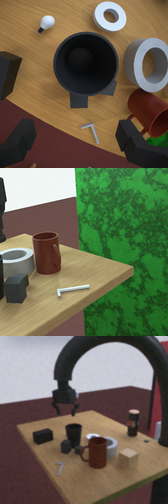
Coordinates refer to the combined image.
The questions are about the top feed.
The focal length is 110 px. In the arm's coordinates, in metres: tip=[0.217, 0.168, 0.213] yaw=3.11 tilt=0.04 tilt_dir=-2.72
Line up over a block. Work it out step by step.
Block: at (78, 101)
Spot straight below the gripper: (73, 77)
Offset right in the image ≈ 0.008 m
Offset up in the image ≈ -0.032 m
Image right, in the arm's axes = (cos(yaw), sin(yaw)) = (cos(3.11), sin(3.11)) = (-1.000, 0.032)
Image up, in the arm's axes = (-sin(yaw), cos(yaw)) = (-0.032, -1.000)
Move = offset right × image right + offset up × image up = 0.008 × (-1.000, 0.032) + (-0.032) × (-0.032, -1.000) = (-0.007, 0.032) m
Target = tip + move = (0.217, 0.168) + (-0.007, 0.032) = (0.210, 0.200) m
Length of the move = √((-0.007)² + 0.032²) = 0.033 m
Lined up before moving (within 0.02 m)? 0.033 ≥ 0.02, so no
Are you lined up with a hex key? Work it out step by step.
Hex key: at (92, 129)
Spot straight below the gripper: (73, 77)
Offset right in the image ≈ 0.050 m
Offset up in the image ≈ -0.135 m
Image right, in the arm's axes = (cos(yaw), sin(yaw)) = (cos(3.11), sin(3.11)) = (-1.000, 0.032)
Image up, in the arm's axes = (-sin(yaw), cos(yaw)) = (-0.032, -1.000)
Move = offset right × image right + offset up × image up = 0.050 × (-1.000, 0.032) + (-0.135) × (-0.032, -1.000) = (-0.046, 0.137) m
Target = tip + move = (0.217, 0.168) + (-0.046, 0.137) = (0.171, 0.305) m
Length of the move = √((-0.046)² + 0.137²) = 0.145 m
Lined up (within 0.02 m)? 0.145 ≥ 0.02, so no
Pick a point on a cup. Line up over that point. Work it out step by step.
Cup: at (86, 64)
Spot straight below the gripper: (73, 77)
Offset right in the image ≈ 0.026 m
Offset up in the image ≈ 0.030 m
Image right, in the arm's axes = (cos(yaw), sin(yaw)) = (cos(3.11), sin(3.11)) = (-1.000, 0.032)
Image up, in the arm's axes = (-sin(yaw), cos(yaw)) = (-0.032, -1.000)
Move = offset right × image right + offset up × image up = 0.026 × (-1.000, 0.032) + 0.030 × (-0.032, -1.000) = (-0.027, -0.029) m
Target = tip + move = (0.217, 0.168) + (-0.027, -0.029) = (0.190, 0.139) m
Length of the move = √((-0.027)² + (-0.029)²) = 0.040 m
Lined up before moving (within 0.02 m)? 0.040 ≥ 0.02, so no
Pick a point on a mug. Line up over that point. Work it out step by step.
Mug: at (149, 111)
Spot straight below the gripper: (73, 77)
Offset right in the image ≈ 0.140 m
Offset up in the image ≈ -0.040 m
Image right, in the arm's axes = (cos(yaw), sin(yaw)) = (cos(3.11), sin(3.11)) = (-1.000, 0.032)
Image up, in the arm's axes = (-sin(yaw), cos(yaw)) = (-0.032, -1.000)
Move = offset right × image right + offset up × image up = 0.140 × (-1.000, 0.032) + (-0.040) × (-0.032, -1.000) = (-0.139, 0.044) m
Target = tip + move = (0.217, 0.168) + (-0.139, 0.044) = (0.078, 0.212) m
Length of the move = √((-0.139)² + 0.044²) = 0.146 m
Lined up before moving (within 0.02 m)? 0.146 ≥ 0.02, so no
